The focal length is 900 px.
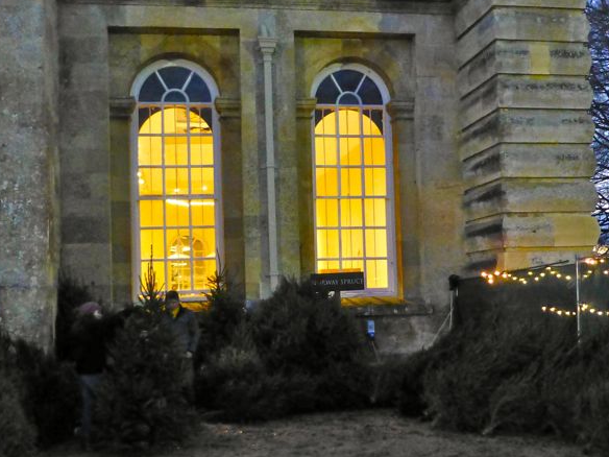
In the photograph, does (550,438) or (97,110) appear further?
(97,110)

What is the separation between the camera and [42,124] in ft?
37.1

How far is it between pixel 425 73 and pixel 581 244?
3576 millimetres

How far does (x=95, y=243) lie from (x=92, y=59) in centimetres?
268

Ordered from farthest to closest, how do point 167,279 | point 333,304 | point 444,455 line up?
point 167,279
point 333,304
point 444,455

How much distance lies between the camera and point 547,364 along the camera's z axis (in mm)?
9189

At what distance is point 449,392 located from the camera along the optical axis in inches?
364

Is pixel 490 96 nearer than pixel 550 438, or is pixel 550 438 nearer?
pixel 550 438

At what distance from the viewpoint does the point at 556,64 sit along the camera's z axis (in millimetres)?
13123

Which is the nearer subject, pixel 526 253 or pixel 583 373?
pixel 583 373

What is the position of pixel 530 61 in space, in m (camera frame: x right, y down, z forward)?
(3.22, -2.38, 12.98)

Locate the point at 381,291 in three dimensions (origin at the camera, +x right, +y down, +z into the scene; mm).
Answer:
(1199, 989, 14106)

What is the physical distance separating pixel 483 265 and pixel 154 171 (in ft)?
16.8

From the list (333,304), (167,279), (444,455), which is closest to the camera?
(444,455)

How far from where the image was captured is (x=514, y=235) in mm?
12691

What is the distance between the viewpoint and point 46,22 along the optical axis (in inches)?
465

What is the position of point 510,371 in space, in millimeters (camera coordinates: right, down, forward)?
(2168, 1510, 9471)

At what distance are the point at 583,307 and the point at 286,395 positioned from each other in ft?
11.5

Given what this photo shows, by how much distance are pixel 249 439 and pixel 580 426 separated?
3206 millimetres

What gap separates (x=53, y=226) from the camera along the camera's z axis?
1183 cm

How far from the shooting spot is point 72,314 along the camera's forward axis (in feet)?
38.7

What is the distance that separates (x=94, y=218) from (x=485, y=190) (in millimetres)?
5693

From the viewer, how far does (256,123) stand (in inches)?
534
